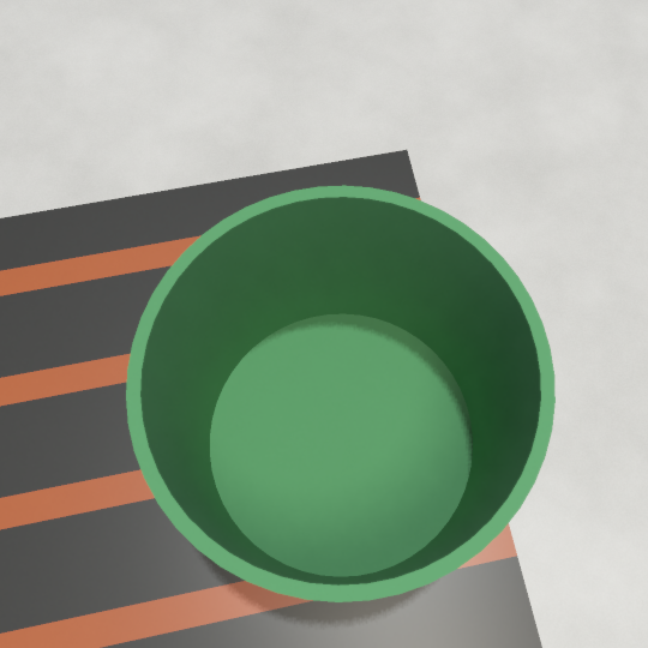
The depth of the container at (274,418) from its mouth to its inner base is 105 mm.
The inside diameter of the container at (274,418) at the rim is 119 mm.
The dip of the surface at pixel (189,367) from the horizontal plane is 89 degrees.
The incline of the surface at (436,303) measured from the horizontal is 89 degrees.
